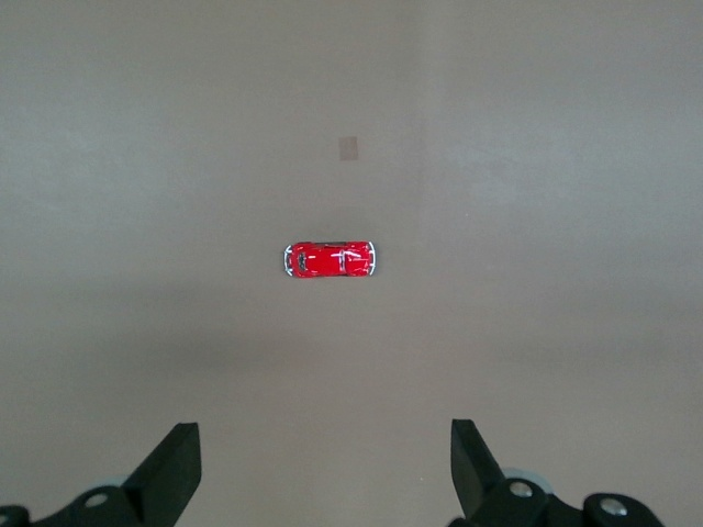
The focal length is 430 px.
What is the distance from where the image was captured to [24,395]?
58.3 cm

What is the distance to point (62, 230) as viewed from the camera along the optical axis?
0.56 m

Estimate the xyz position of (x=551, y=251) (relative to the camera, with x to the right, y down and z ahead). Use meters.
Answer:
(0.267, -0.022, 0.576)

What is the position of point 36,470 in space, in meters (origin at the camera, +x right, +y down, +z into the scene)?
(-0.450, 0.286, 0.598)

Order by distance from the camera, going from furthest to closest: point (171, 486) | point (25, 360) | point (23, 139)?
point (25, 360) > point (23, 139) > point (171, 486)

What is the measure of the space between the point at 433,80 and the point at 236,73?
0.25 meters

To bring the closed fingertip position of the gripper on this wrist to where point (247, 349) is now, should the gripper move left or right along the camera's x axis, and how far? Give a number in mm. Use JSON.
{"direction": "left", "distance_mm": 137}

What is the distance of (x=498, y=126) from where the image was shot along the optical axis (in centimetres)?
55.2

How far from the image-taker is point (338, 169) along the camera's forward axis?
0.56m

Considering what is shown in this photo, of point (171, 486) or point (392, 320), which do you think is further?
point (392, 320)

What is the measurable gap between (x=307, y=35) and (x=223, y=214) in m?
0.25

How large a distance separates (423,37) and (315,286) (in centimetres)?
34.7

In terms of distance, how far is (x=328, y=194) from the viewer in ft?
1.83

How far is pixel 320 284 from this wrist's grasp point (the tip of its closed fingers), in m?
0.41

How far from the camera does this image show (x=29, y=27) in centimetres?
52.1

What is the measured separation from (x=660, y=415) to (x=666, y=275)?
0.21 meters

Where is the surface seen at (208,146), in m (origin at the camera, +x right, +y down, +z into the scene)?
(-0.189, -0.157, 0.546)

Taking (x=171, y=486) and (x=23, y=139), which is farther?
(x=23, y=139)

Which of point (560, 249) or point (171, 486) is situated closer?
point (171, 486)

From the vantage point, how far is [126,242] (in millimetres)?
559

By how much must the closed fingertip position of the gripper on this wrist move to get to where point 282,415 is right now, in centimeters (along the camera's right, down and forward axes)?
(-9.1, 14.5, 43.4)

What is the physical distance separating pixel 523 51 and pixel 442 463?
57.3cm

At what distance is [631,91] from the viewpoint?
0.55 m

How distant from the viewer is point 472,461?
120mm

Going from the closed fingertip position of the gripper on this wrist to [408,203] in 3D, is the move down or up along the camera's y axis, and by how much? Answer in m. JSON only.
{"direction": "up", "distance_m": 0.148}

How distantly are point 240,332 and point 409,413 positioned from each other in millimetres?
263

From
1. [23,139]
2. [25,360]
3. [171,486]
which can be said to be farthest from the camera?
[25,360]
